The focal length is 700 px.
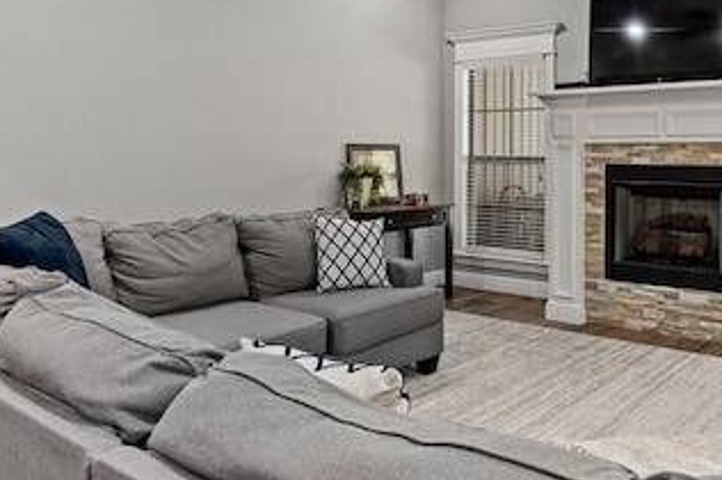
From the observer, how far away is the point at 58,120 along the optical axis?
4.02 metres

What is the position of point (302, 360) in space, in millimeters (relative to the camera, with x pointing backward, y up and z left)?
(-1621, -255, 114)

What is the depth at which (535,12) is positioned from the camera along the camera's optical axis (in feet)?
18.4

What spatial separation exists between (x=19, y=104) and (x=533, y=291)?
156 inches

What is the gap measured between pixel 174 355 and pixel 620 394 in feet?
9.13

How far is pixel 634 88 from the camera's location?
4.52 meters

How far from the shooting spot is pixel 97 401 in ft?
4.19

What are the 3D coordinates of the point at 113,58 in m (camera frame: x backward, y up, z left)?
(-4.17, 1.04, 1.36)

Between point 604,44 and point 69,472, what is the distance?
183 inches

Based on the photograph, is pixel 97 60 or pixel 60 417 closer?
pixel 60 417

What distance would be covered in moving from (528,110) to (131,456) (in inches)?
205

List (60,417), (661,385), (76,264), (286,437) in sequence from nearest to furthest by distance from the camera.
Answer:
(286,437), (60,417), (76,264), (661,385)

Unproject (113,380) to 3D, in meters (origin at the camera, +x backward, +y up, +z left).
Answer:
(-1.28, -0.22, 0.39)

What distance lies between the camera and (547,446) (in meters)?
0.88

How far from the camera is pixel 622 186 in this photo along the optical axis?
15.9ft

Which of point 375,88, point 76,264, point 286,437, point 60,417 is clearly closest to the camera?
point 286,437

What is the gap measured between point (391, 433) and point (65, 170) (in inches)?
140

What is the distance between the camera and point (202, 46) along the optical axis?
4558 millimetres

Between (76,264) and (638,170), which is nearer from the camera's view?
(76,264)

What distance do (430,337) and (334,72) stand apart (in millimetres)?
2426

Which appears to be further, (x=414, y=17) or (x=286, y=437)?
(x=414, y=17)

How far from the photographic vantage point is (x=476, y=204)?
631 cm

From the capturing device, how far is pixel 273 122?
16.5 ft
